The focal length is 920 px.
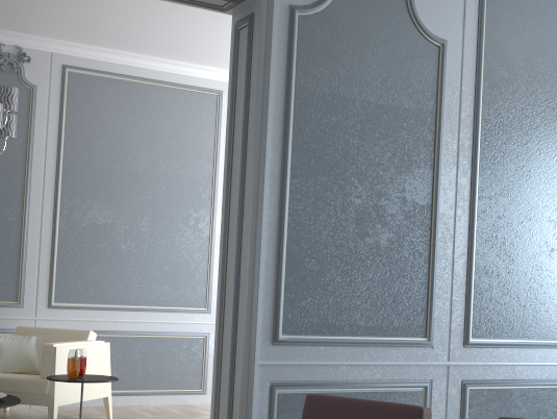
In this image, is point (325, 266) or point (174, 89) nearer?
point (325, 266)

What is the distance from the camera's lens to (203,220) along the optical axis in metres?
7.67

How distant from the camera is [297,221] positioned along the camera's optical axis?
3958 millimetres

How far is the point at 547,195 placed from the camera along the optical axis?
4.57m

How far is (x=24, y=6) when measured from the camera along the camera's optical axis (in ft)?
20.9

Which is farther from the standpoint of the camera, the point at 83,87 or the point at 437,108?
the point at 83,87

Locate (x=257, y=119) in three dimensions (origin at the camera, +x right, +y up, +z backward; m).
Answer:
(-0.08, 0.38, -3.92)

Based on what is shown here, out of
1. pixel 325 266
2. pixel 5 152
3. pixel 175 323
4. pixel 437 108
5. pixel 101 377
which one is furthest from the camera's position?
pixel 175 323

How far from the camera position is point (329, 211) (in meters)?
4.03

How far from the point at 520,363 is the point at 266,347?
1.38m

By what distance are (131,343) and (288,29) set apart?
4.01 meters

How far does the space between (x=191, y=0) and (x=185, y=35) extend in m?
2.77

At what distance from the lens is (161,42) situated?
7015mm

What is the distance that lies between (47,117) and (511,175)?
398cm

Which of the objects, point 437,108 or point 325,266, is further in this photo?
point 437,108

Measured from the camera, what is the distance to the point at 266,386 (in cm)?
385

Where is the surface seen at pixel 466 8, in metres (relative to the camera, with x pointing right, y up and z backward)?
(0.90, 0.96, -4.41)

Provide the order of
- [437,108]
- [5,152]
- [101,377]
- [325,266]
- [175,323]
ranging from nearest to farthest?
[325,266] → [437,108] → [101,377] → [5,152] → [175,323]

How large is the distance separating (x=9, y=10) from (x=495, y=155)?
366 centimetres

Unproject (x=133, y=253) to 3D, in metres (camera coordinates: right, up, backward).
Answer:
(-1.13, -0.35, -7.40)

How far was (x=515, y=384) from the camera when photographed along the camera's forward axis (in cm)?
441

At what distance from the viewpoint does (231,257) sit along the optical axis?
4.01 meters

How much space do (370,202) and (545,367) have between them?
130 centimetres
